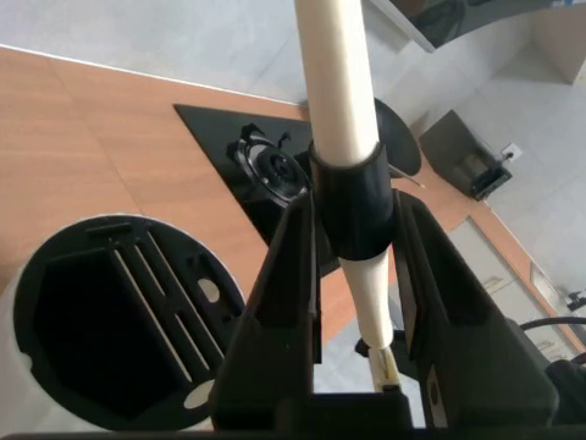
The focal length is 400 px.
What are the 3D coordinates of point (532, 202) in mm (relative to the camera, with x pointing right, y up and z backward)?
(1011, 74, -1589)

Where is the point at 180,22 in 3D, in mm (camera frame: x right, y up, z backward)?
(-177, 312, -648)

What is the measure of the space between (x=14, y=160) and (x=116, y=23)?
0.287 meters

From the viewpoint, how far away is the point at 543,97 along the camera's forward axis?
1.500m

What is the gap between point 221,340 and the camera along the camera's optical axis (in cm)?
23.5

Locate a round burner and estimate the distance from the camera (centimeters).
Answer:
[269, 169], 75.1 centimeters

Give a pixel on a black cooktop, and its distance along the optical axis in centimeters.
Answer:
(220, 126), 79.2 centimeters

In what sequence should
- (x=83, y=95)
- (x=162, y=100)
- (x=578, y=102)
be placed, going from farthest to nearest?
(x=578, y=102)
(x=162, y=100)
(x=83, y=95)

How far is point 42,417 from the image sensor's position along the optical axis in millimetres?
172

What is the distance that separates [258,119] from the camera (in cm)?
89.5

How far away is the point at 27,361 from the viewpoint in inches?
6.88

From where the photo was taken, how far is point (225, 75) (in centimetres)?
85.6

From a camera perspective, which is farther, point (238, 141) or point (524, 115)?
point (524, 115)

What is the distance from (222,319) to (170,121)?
52.5 centimetres

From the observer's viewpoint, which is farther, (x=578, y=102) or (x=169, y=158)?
(x=578, y=102)

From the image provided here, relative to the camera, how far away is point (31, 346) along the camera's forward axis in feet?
0.587

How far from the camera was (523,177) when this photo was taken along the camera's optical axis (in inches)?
62.49

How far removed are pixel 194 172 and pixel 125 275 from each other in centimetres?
44.9

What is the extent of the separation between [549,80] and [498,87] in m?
0.188
